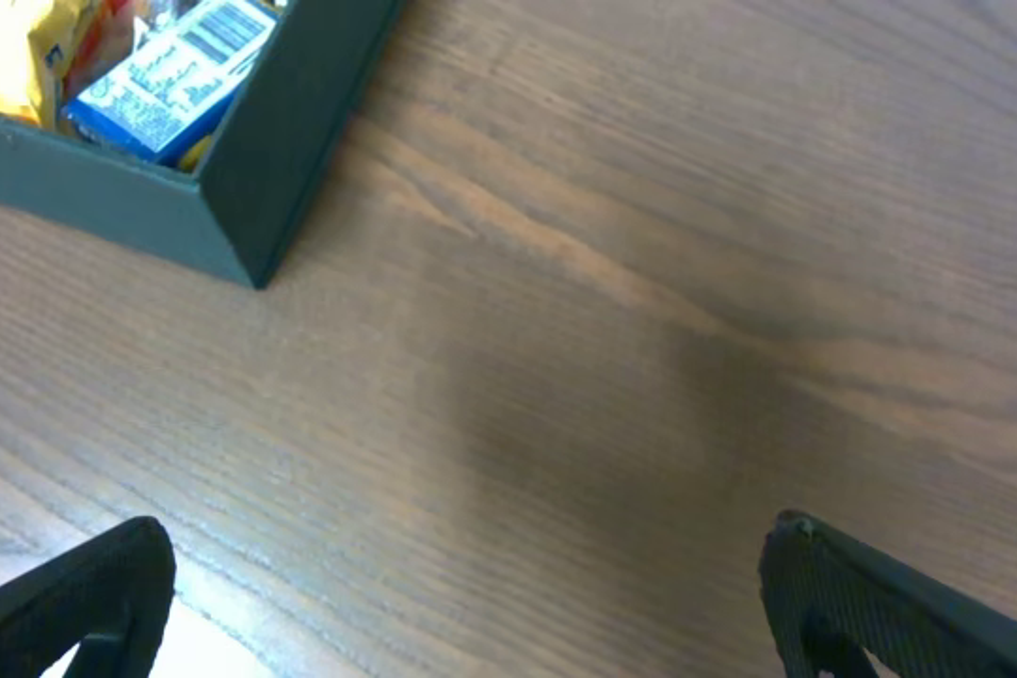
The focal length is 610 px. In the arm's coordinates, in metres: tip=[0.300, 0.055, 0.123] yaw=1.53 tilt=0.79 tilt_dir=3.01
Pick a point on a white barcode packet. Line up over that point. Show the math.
White barcode packet: at (151, 110)
Spot straight below the gripper: (428, 562)
Offset right in the image ≈ -0.095 m
Offset up in the image ≈ 0.134 m
Image right, in the arm's axes = (cos(yaw), sin(yaw)) = (cos(1.53), sin(1.53)) = (0.041, 0.999)
Image up, in the arm's axes = (-sin(yaw), cos(yaw)) = (-0.999, 0.041)
Move = offset right × image right + offset up × image up = -0.095 × (0.041, 0.999) + 0.134 × (-0.999, 0.041) = (-0.138, -0.089) m
New position = tip + move = (0.300, 0.055) + (-0.138, -0.089) = (0.162, -0.034) m
Distance to move = √((-0.138)² + (-0.089)²) = 0.164 m
Lined up already (within 0.02 m)? 0.164 ≥ 0.02, so no
